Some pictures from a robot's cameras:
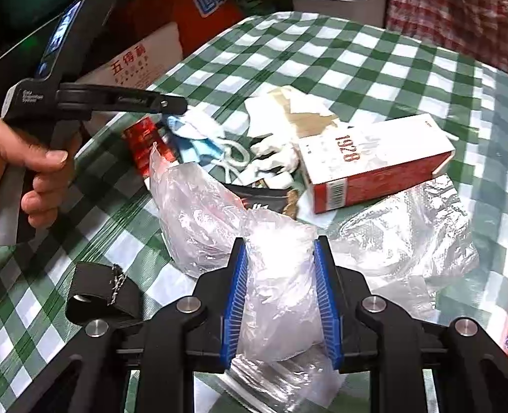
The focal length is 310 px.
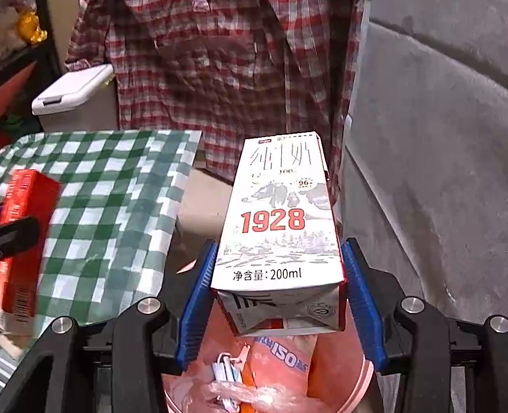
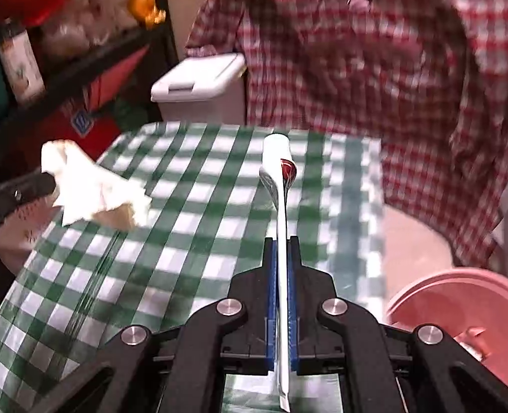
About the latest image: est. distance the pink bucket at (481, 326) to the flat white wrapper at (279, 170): 42.3 centimeters
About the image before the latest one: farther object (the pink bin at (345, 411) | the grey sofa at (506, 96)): the pink bin
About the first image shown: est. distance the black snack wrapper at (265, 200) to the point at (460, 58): 36.0 centimeters
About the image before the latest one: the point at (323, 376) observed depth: 39.2 centimeters
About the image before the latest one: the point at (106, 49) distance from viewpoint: 72.6 centimeters
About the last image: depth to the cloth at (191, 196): 42.7 centimeters
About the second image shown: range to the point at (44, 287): 30.6 centimeters
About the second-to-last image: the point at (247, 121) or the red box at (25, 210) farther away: the point at (247, 121)
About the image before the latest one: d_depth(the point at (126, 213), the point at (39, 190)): 22.9 centimeters
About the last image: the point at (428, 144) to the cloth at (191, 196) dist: 52.9 centimeters
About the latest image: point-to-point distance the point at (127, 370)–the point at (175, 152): 47.5 centimeters
